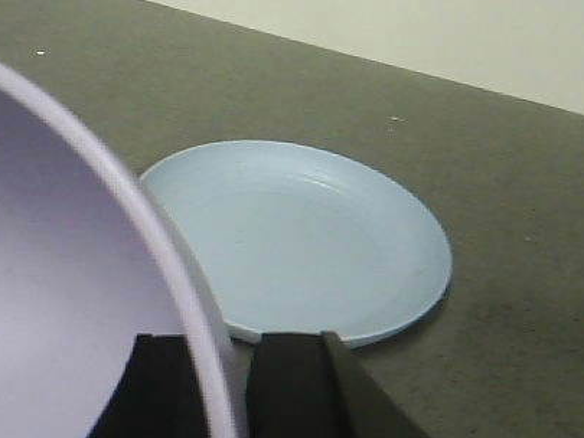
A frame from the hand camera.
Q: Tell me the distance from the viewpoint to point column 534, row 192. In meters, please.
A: 0.644 m
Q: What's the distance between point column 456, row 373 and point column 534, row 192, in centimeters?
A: 25.9 cm
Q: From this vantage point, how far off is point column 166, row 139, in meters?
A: 0.618 m
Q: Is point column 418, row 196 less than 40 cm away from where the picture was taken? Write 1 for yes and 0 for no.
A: 0
